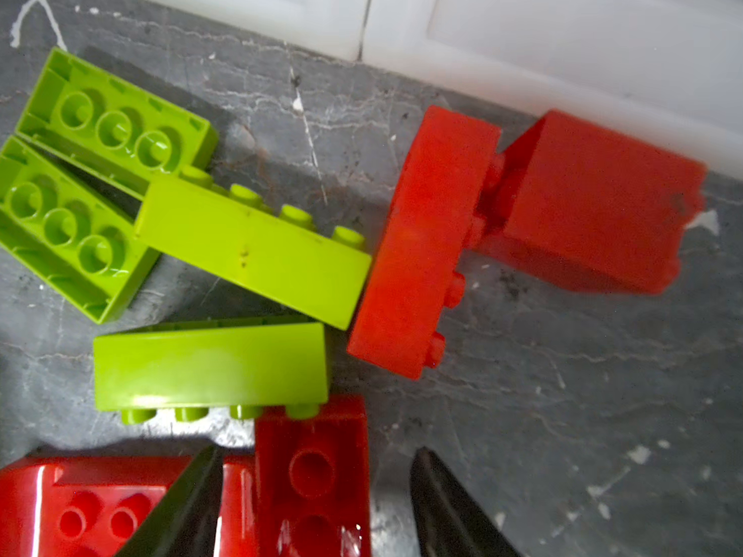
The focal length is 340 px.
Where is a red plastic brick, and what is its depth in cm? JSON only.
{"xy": [310, 454], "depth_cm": 9.5}
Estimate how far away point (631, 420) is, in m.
0.108
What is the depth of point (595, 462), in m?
0.108
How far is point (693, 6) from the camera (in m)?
0.070
